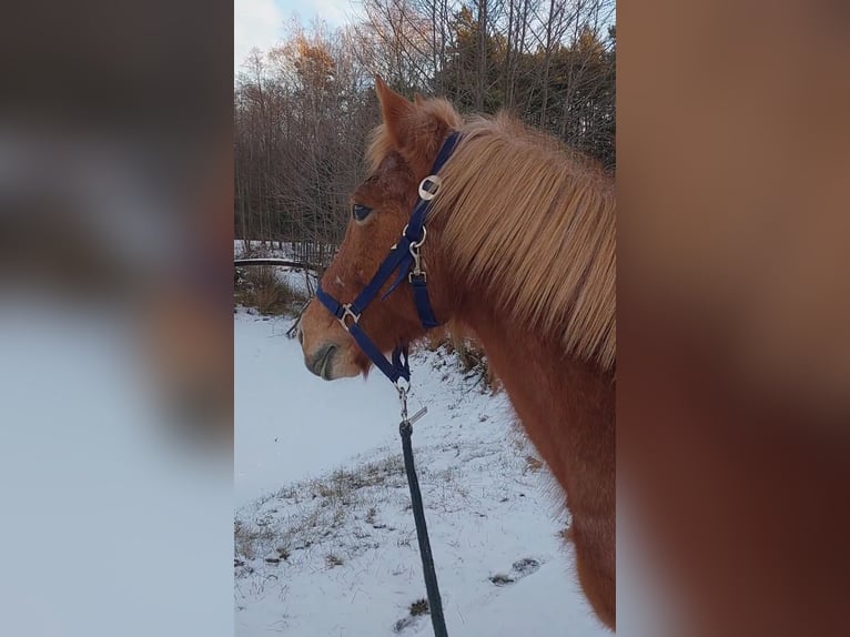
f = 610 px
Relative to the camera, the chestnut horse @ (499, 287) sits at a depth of 132.6 centimeters.
